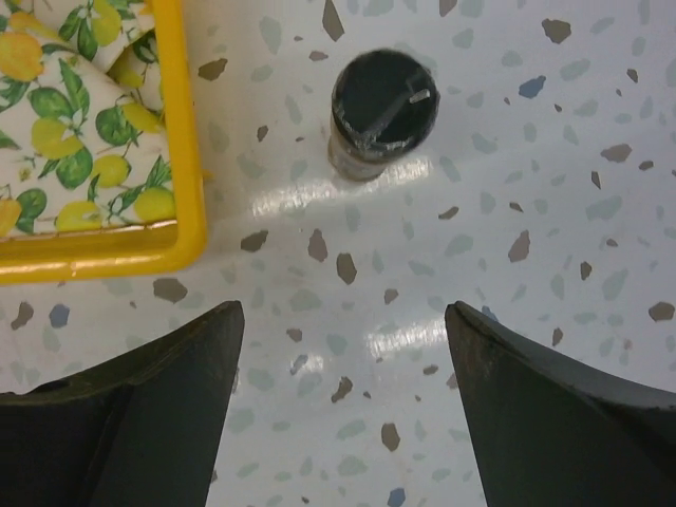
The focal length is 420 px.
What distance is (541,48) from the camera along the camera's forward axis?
263mm

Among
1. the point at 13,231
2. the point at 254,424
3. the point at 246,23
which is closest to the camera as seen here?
the point at 13,231

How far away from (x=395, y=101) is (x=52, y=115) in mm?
185

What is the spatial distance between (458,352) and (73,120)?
0.738 feet

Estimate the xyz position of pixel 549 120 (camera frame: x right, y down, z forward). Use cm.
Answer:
(13.2, -9.0, 26.8)

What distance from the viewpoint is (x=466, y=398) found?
12.4 centimetres

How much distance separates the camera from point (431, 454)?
285 millimetres

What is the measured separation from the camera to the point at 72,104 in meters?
0.215

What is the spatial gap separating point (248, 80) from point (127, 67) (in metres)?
0.070

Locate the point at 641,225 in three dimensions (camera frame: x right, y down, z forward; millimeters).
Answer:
(201, -23, 279)

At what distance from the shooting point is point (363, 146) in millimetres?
157

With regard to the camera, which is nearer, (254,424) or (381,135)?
(381,135)

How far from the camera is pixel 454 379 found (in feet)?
0.920

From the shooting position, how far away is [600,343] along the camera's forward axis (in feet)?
0.936

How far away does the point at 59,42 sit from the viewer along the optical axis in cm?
21.0

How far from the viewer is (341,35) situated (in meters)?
0.254

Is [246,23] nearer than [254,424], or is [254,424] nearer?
[246,23]

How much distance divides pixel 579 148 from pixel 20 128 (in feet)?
1.084

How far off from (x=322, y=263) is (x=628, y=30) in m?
0.249

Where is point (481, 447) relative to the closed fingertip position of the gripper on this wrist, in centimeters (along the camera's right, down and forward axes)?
(3.7, 3.2, -3.9)

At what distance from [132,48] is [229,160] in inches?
3.24

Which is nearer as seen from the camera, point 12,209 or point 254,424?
point 12,209

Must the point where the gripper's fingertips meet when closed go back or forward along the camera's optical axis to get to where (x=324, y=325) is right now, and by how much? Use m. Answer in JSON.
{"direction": "forward", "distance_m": 0.121}

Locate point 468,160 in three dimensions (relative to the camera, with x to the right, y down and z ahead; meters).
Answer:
(0.078, -0.064, 0.267)

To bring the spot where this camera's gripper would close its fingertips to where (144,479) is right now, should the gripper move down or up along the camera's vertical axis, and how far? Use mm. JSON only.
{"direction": "down", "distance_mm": 24}

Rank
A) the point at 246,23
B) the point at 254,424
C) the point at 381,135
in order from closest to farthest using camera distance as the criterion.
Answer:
1. the point at 381,135
2. the point at 246,23
3. the point at 254,424

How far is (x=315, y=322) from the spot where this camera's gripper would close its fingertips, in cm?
12.4
